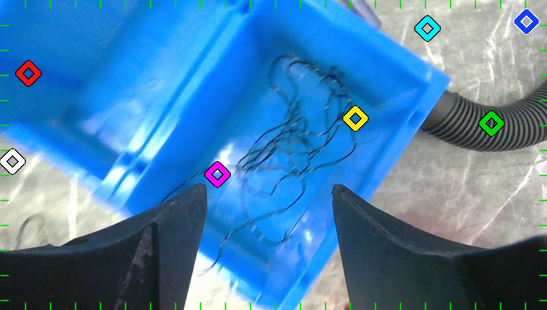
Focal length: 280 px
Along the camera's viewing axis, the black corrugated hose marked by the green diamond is 26.0 centimetres out.
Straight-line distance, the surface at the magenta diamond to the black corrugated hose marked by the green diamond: 27.4 centimetres.
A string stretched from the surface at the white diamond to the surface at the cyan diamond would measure 48.3 centimetres.
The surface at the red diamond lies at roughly 24.4 centimetres from the camera.
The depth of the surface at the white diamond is 31.2 centimetres.
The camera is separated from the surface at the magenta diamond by 30.4 centimetres.
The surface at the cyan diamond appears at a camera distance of 30.1 centimetres.
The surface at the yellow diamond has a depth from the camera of 29.8 centimetres.
